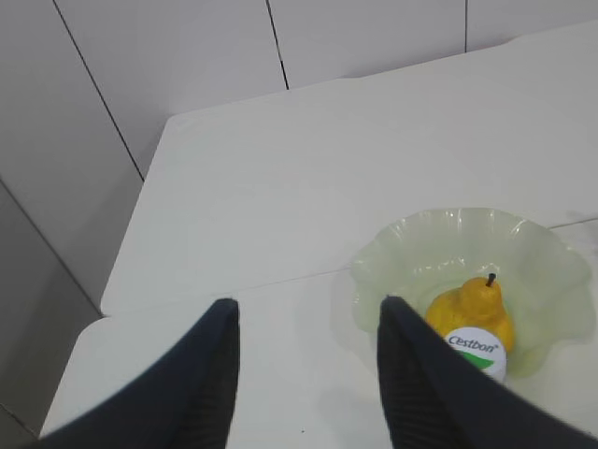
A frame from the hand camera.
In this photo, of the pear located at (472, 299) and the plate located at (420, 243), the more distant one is the plate.
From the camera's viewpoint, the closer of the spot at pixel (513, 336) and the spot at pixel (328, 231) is the spot at pixel (513, 336).
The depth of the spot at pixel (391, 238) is five hundred eleven millimetres.
